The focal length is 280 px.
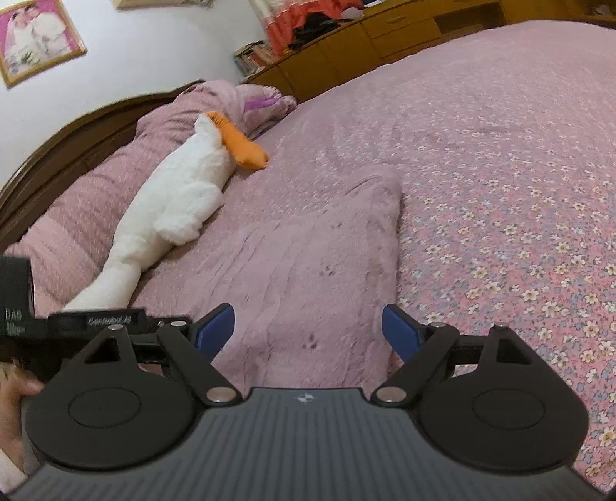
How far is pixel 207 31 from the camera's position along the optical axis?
2.188m

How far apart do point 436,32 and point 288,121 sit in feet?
5.394

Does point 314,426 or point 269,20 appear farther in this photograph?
point 269,20

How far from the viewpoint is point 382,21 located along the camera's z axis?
1779 millimetres

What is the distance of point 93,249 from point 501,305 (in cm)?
83.7

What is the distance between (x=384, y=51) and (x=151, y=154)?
2024mm

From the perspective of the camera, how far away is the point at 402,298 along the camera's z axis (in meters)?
0.217

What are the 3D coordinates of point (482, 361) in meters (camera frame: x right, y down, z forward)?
(0.047, 0.034, 0.063)

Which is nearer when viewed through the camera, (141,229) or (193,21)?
(141,229)

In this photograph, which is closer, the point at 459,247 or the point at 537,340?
the point at 537,340

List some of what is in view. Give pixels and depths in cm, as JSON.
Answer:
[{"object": "pillows", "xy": [77, 216], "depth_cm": 59.1}, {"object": "white plush toy", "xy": [181, 192], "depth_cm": 64.1}]

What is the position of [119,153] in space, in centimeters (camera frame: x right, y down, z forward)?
(-63.7, -28.3, 78.7)

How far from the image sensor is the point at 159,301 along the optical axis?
481mm

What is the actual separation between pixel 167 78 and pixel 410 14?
1963mm

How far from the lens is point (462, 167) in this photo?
11.83 inches

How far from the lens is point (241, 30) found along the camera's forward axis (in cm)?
238.4

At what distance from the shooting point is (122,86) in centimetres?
135.0

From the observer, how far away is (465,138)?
34.4 centimetres
